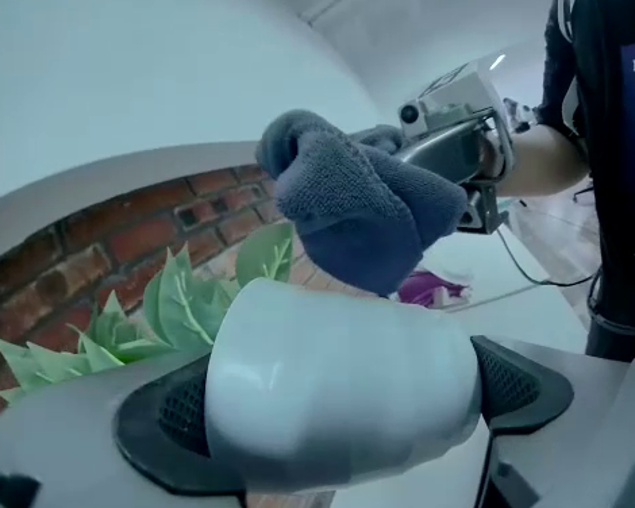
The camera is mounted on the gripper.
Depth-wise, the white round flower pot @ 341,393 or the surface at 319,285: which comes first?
the white round flower pot @ 341,393
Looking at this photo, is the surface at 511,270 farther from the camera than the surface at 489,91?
yes
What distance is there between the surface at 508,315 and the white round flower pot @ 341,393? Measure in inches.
25.4 in
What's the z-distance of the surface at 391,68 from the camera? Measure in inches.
86.6 in
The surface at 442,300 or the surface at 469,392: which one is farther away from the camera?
the surface at 442,300
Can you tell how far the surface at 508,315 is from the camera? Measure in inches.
16.2 in
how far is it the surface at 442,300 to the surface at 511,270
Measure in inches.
10.6 in
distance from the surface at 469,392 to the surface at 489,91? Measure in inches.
7.5 in
